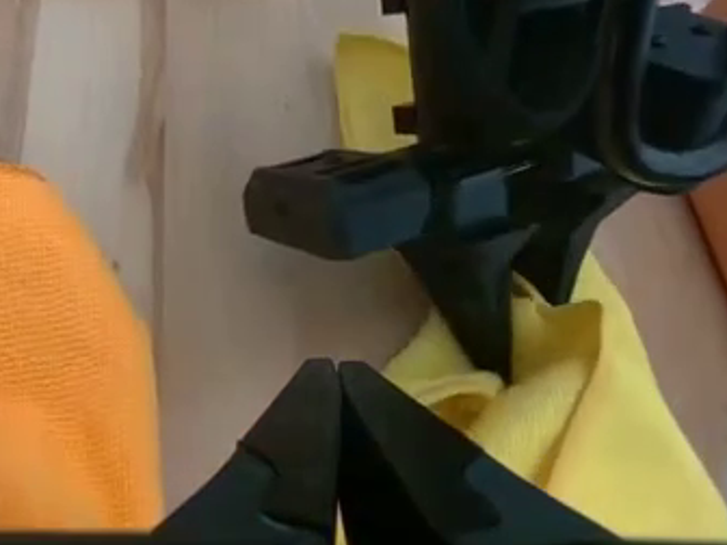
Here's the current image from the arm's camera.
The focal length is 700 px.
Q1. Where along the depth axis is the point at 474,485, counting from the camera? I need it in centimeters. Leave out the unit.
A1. 6.9

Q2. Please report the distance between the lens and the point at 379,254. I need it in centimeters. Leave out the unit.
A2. 27.4

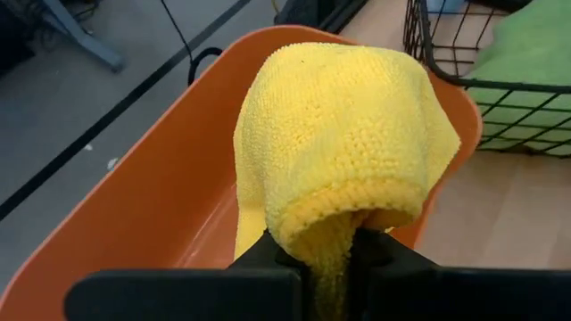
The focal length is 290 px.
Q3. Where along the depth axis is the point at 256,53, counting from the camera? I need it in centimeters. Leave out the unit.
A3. 22.9

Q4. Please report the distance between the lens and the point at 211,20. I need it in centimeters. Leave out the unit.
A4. 161.4

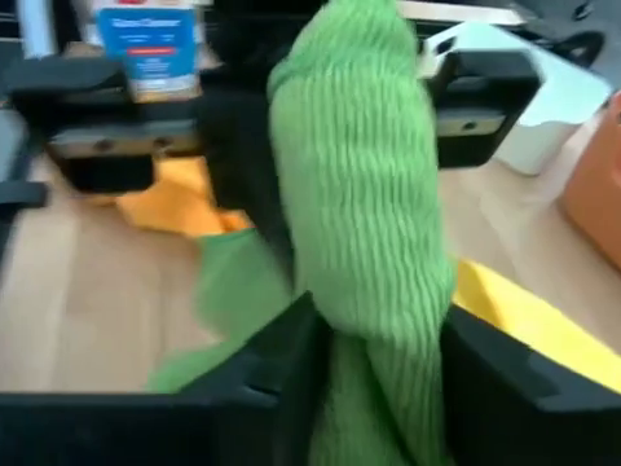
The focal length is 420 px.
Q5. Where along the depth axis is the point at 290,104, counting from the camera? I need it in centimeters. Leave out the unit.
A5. 8.7

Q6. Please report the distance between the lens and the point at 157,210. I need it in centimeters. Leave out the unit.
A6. 34.2

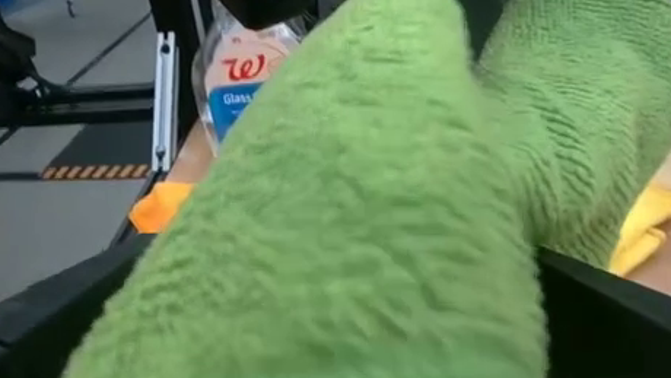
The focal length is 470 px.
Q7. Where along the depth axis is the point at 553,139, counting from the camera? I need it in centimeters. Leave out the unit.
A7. 9.7

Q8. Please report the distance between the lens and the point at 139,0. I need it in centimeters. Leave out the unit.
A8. 390.0

